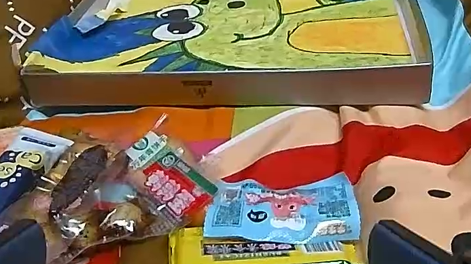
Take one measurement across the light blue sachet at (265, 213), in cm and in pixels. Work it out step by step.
Physical span ~ 9.0 cm
Edges: (205, 217), (357, 208)
Span in pixels = sqrt((357 - 205)**2 + (217 - 208)**2) = 152 px
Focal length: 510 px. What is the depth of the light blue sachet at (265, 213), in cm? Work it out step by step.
Depth = focal length * physical span / span in pixels = 510 * 9.0 / 152 = 30.2 cm
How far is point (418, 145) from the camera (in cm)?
32.4
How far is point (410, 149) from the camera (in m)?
0.320
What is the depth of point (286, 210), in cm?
29.0
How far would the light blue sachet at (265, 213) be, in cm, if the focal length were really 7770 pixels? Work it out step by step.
Depth = focal length * physical span / span in pixels = 7770 * 9.0 / 152 = 460.1 cm
